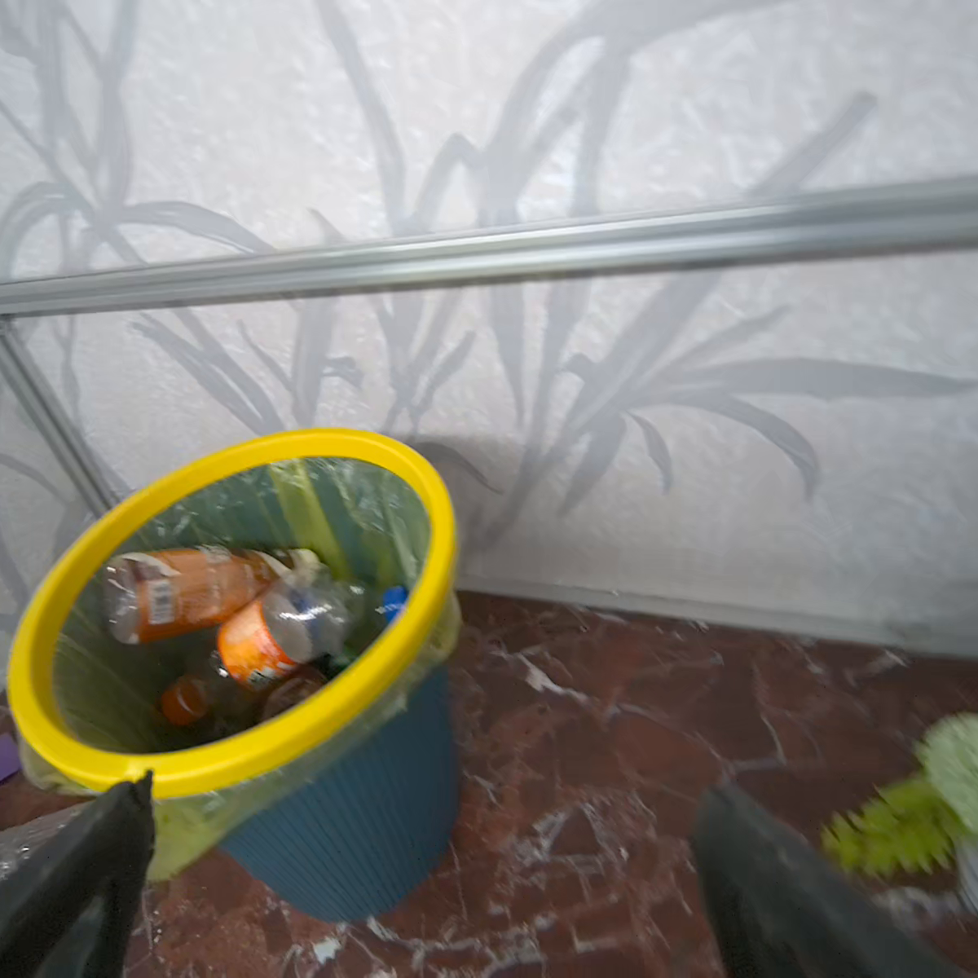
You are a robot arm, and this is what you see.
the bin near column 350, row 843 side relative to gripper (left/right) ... left
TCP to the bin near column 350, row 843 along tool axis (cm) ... 16.2
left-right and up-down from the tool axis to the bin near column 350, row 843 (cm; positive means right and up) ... [-4.5, -26.3]
